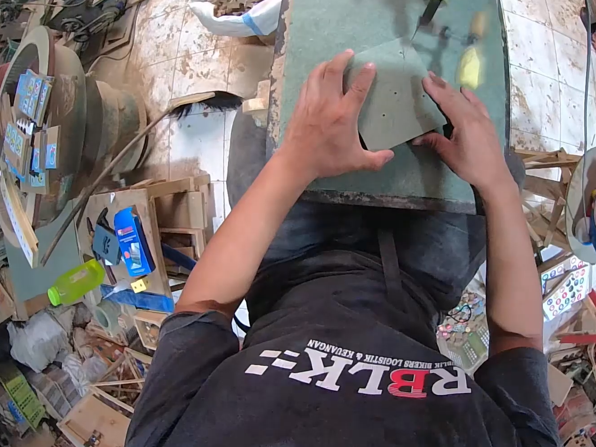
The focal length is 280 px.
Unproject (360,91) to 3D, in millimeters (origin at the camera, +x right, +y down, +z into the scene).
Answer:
(71, -161, 306)

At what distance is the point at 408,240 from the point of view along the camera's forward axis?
0.431 m

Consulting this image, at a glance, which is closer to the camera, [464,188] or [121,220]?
[464,188]

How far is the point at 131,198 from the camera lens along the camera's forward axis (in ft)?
2.219

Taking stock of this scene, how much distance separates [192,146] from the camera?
3.724 ft

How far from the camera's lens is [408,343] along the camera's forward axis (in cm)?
27.1

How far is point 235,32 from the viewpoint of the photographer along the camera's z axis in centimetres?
61.6

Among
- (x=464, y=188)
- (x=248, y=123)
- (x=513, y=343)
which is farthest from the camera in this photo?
(x=248, y=123)

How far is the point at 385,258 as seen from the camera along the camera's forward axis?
0.392 metres

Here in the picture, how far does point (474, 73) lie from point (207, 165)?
1.104 meters

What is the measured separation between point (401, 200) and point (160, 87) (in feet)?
4.104

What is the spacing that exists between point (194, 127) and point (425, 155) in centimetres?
104.1

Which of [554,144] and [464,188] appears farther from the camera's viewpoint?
[554,144]

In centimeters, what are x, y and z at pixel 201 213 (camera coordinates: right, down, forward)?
(-36.4, -3.9, 100.0)

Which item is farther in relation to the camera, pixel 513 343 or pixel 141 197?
pixel 141 197

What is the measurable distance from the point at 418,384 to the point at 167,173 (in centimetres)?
127.0

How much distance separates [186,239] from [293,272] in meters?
0.735

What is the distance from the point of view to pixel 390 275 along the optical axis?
1.237ft

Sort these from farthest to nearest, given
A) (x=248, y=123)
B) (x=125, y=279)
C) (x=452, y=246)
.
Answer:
(x=125, y=279), (x=248, y=123), (x=452, y=246)

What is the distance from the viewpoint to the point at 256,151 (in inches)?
19.16

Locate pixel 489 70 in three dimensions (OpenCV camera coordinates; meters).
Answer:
(0.276, -0.236, 0.297)

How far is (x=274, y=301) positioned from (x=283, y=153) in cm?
22.8

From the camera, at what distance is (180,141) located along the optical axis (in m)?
1.138
